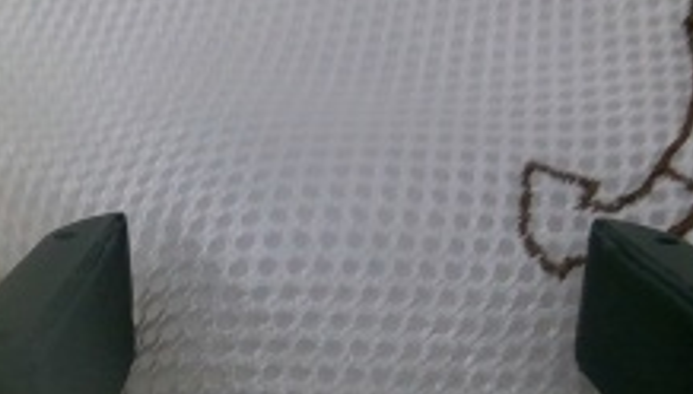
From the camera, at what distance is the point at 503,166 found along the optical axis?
103mm

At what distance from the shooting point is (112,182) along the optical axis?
0.110 metres

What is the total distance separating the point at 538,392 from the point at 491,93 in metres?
0.048

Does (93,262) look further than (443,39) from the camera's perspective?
No

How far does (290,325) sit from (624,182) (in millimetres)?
51

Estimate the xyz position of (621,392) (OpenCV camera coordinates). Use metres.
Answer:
(0.032, 0.023, 0.082)

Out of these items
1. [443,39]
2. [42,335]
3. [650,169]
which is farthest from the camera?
[443,39]

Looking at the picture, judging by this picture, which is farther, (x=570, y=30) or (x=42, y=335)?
(x=570, y=30)

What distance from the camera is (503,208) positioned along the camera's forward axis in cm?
10.0

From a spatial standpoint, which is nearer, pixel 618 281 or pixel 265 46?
pixel 618 281

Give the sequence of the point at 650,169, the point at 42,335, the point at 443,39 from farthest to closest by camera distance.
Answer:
1. the point at 443,39
2. the point at 650,169
3. the point at 42,335

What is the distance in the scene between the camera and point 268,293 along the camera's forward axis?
3.74 inches

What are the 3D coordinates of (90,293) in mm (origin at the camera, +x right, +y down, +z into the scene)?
(-29, 11, 77)

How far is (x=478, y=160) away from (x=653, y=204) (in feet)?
0.080

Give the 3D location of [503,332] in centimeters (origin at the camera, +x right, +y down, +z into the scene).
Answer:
(2.1, 1.8, 9.2)

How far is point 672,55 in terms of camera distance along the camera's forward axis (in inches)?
4.70

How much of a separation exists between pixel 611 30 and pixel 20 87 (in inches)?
4.45

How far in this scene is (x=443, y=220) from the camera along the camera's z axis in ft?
0.325

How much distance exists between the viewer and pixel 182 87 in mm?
122

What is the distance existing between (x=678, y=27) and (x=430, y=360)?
0.081 m

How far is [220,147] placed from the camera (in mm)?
111

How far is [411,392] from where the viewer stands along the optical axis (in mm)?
89

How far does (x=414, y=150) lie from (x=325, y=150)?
0.53 inches
